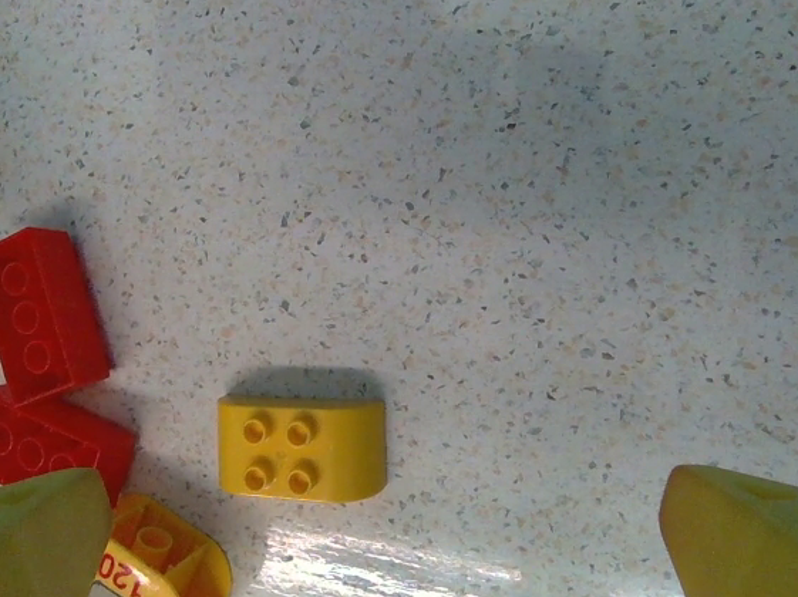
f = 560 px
Prompt: check: width of the rounded yellow brick < 6cm?
Response: yes

Prompt: So how long's the rounded yellow brick, in centimeters?
Response: 5.9

Prompt: What distance separates the rounded yellow brick from the camera, in centimeters?
Response: 18.6

